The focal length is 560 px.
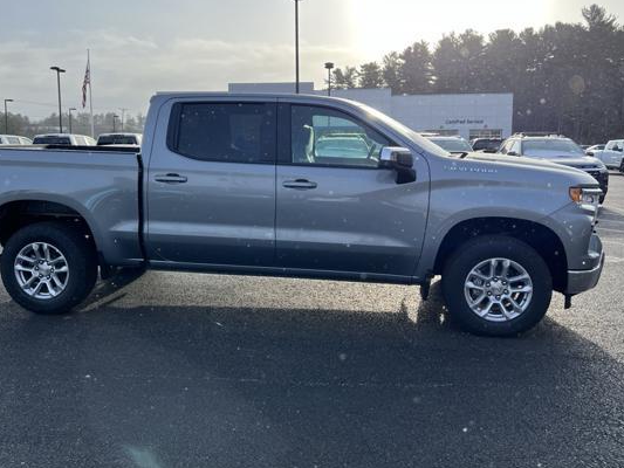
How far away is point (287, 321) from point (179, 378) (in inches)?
58.6

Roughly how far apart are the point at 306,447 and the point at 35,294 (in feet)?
11.2

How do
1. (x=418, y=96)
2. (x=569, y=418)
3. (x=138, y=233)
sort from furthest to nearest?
1. (x=418, y=96)
2. (x=138, y=233)
3. (x=569, y=418)

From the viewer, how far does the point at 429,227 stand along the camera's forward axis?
470 cm

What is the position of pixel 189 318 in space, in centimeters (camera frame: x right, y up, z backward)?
(-116, -80, -523)

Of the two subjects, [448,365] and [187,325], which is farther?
[187,325]

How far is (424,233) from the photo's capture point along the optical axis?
472 cm

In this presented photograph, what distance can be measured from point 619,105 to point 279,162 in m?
78.2

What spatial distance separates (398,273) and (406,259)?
6.3 inches

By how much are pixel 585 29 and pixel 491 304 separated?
82623 millimetres

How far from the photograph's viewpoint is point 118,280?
21.3 feet

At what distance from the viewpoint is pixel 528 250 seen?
4.74m

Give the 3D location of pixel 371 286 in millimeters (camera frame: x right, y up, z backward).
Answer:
(696, -608, -6546)

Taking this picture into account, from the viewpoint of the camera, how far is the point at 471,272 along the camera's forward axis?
4783mm

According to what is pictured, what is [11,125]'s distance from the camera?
73287 millimetres

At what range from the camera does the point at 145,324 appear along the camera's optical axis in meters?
5.06

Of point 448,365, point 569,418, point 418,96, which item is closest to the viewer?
point 569,418

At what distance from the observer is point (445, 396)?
3.74 m

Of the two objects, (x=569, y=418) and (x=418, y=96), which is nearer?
(x=569, y=418)

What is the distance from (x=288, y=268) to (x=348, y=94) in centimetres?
3705

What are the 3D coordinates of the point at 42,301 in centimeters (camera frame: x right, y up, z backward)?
(-255, -64, -518)

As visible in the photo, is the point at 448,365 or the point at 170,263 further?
the point at 170,263

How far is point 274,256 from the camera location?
492 cm
